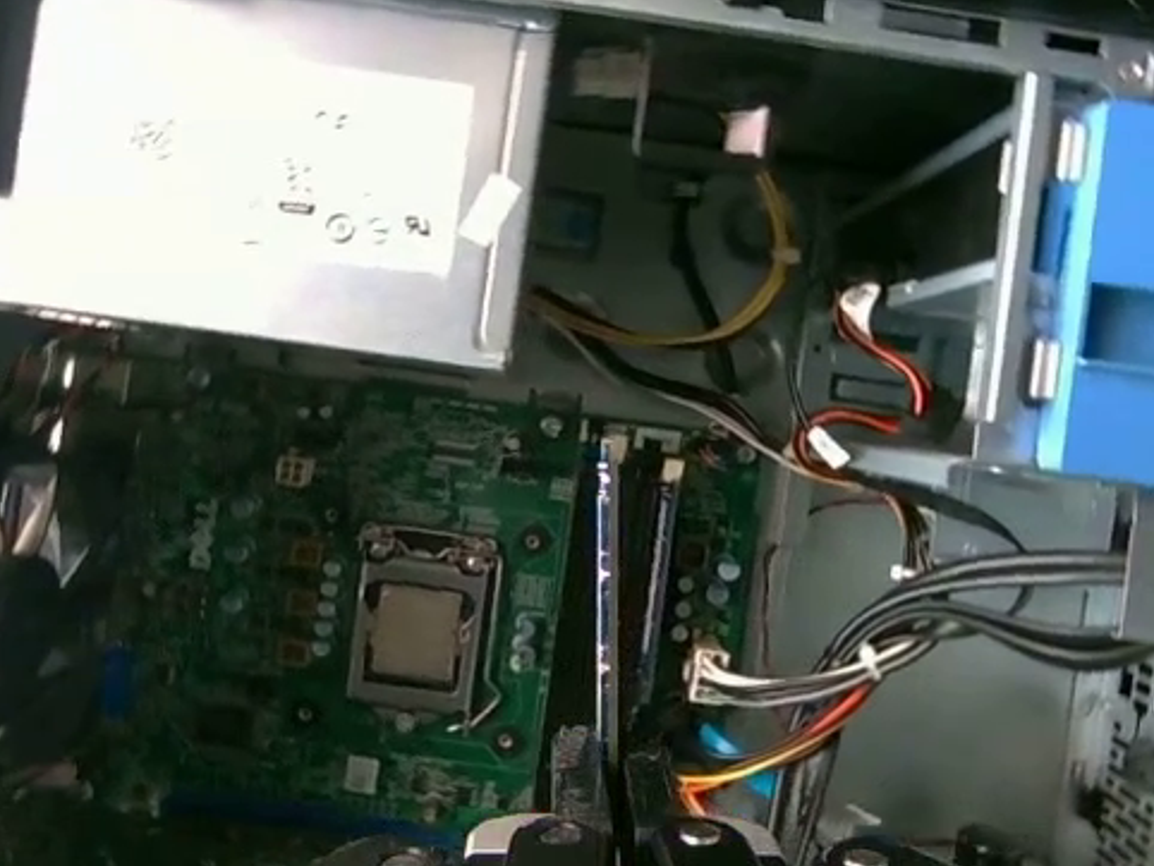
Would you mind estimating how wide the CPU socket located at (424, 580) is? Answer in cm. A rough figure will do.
Around 5 centimeters
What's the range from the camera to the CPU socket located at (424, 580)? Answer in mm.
Around 347 millimeters
